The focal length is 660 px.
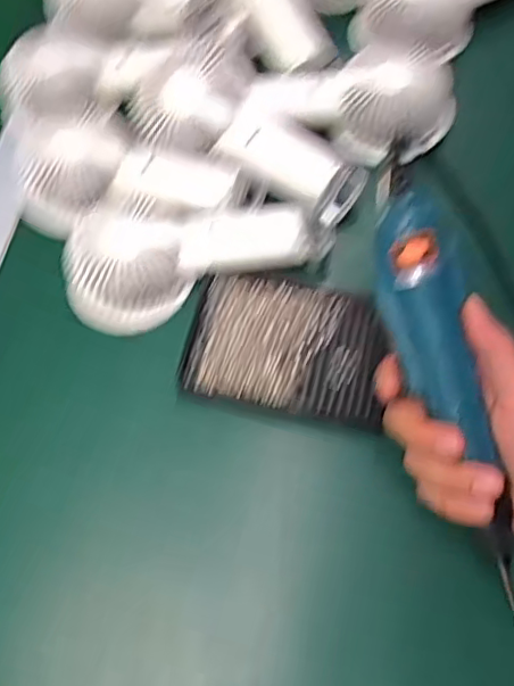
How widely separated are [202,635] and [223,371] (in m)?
0.181

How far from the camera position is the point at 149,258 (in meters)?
0.446

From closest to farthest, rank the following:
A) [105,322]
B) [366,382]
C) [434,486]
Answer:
[434,486], [366,382], [105,322]

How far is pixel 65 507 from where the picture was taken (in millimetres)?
512

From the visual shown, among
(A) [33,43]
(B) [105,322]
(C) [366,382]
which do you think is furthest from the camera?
(A) [33,43]

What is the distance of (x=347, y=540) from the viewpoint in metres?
0.439

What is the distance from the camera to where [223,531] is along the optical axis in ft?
1.521

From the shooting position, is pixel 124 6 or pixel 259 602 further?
pixel 124 6

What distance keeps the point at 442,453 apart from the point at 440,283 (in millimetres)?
91

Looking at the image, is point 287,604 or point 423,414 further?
point 287,604

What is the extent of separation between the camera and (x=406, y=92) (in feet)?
1.632

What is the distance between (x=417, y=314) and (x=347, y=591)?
0.649 feet

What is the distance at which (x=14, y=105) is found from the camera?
0.534 m

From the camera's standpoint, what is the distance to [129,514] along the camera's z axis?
49.9 centimetres

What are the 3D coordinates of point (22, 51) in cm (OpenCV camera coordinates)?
(-18.3, -22.4, 53.5)

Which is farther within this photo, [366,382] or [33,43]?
[33,43]

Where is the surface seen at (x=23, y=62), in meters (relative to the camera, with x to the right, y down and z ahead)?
(-0.182, -0.215, 0.532)

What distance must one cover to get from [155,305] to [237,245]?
0.229ft

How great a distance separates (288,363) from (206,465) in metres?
0.111

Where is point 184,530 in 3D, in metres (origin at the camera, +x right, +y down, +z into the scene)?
(-0.053, 0.140, 0.476)

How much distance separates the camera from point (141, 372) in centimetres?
52.3

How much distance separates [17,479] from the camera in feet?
1.683

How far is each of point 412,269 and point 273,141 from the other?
7.43 inches
